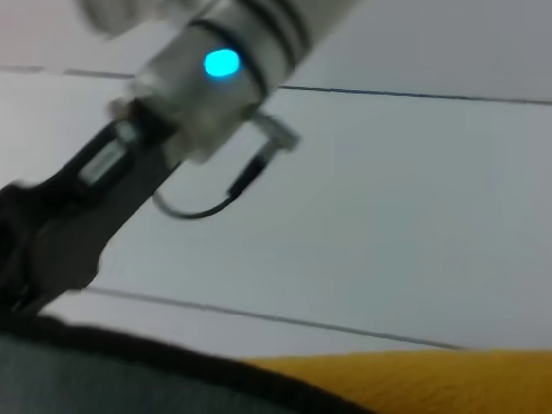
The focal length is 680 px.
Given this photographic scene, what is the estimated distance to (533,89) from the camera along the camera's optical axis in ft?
2.733

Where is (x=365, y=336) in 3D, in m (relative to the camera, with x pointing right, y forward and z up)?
(0.086, 0.645, -0.124)

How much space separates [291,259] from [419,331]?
0.154 meters

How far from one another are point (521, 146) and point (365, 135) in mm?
180

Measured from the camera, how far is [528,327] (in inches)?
24.89

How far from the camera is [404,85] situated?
2.859 ft

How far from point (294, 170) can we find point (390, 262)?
176 mm

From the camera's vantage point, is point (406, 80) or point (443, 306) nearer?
point (443, 306)

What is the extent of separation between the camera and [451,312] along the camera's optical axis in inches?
25.73

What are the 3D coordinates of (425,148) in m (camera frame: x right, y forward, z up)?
(0.177, 0.808, 0.069)

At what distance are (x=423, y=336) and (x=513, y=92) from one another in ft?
1.192

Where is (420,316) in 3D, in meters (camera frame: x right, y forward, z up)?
(0.139, 0.654, -0.106)

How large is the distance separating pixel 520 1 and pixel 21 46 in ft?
2.223

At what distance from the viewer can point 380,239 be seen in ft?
2.369

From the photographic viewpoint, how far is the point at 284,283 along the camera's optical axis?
2.296 feet

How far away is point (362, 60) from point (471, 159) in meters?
0.191

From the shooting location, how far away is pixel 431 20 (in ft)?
2.677

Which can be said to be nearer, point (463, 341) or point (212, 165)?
point (463, 341)

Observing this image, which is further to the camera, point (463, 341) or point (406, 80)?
point (406, 80)

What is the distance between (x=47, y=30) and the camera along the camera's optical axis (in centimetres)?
96.6

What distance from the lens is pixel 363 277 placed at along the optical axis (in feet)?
2.270
